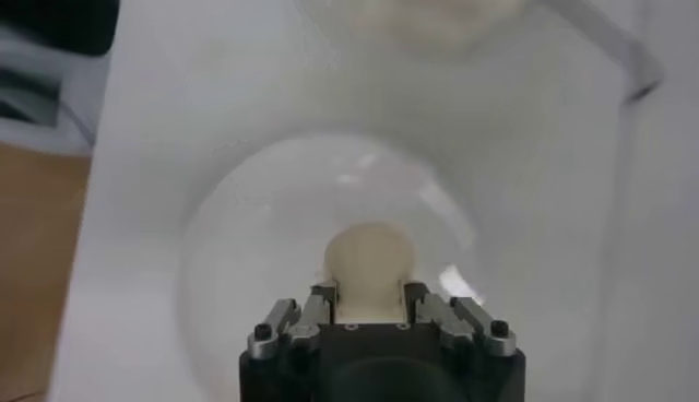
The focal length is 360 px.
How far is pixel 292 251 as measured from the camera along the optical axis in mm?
368

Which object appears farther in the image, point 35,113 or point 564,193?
point 35,113

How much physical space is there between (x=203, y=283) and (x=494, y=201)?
0.33 metres

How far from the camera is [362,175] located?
1.241ft

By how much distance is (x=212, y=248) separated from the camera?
348 millimetres

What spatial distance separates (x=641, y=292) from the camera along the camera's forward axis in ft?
1.51

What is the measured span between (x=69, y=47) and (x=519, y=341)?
1011 millimetres

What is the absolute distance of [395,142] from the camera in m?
0.40

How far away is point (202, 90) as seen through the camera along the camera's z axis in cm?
35.7

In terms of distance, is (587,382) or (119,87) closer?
(119,87)

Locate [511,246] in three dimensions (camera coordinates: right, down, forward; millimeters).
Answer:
(188, 46, 423)

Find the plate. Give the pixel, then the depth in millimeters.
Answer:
[251, 231], 357 millimeters

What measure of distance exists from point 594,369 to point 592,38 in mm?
415

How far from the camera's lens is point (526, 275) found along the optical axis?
42.8 centimetres

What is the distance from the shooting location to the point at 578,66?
0.44 meters

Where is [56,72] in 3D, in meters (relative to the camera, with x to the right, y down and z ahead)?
(-0.649, -0.296, 0.781)

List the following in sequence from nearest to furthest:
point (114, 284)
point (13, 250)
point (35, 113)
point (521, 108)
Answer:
point (114, 284) < point (521, 108) < point (35, 113) < point (13, 250)

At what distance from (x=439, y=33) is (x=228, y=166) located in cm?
27.6
